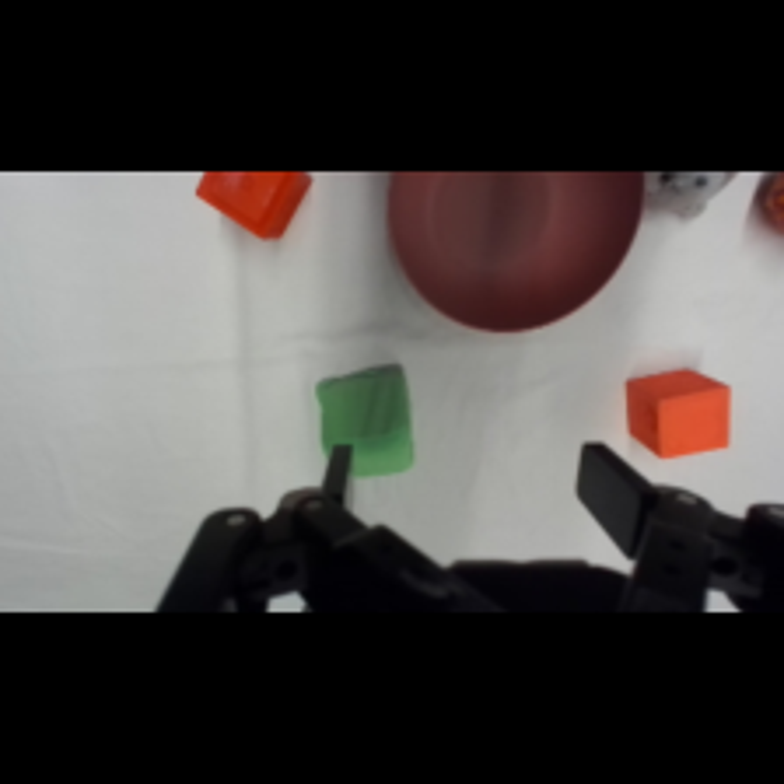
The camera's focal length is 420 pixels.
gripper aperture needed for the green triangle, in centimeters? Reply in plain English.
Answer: About 7.3 cm, judging by the image.
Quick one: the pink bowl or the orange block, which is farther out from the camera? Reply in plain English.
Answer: The pink bowl is further away.
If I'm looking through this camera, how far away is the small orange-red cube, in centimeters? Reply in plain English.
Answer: Looks like 34.3 cm.
